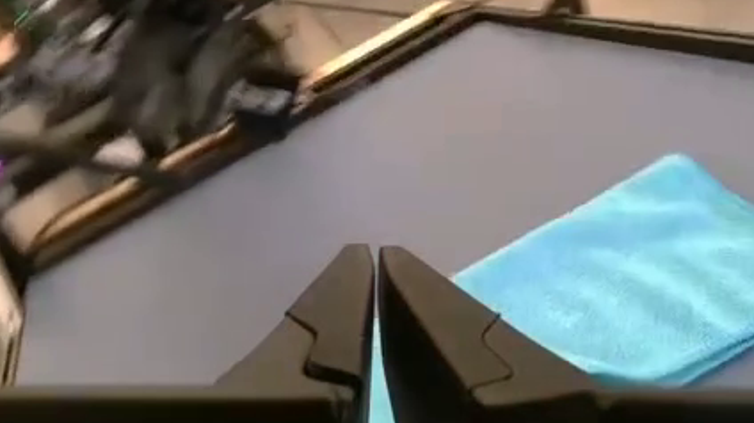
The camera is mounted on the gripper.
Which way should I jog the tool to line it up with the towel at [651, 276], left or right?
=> right
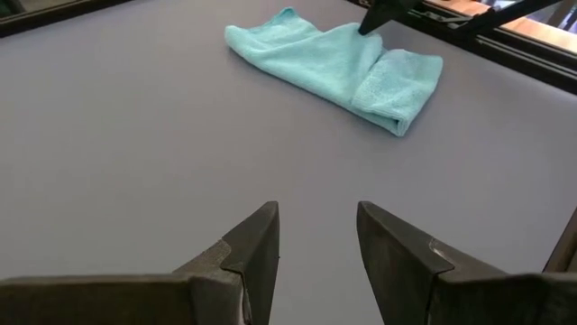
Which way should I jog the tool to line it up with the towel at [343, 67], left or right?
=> right
